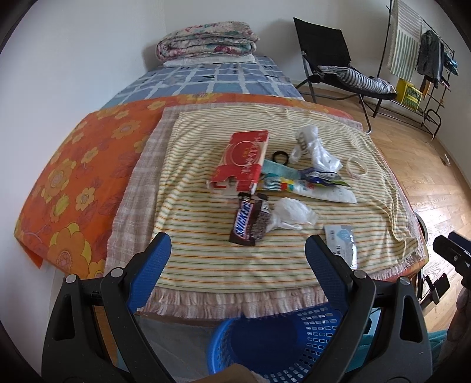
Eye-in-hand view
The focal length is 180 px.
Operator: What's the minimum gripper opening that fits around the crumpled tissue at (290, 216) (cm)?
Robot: Just about 4.6 cm.
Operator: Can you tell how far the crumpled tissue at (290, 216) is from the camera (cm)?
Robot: 24.4 cm or so.
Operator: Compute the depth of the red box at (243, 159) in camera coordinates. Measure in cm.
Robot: Looks like 30.7 cm.
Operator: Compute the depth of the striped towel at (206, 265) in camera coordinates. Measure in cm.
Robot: Close to 22.8 cm.
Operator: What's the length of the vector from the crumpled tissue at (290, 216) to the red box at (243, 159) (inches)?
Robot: My estimate is 5.0 in.
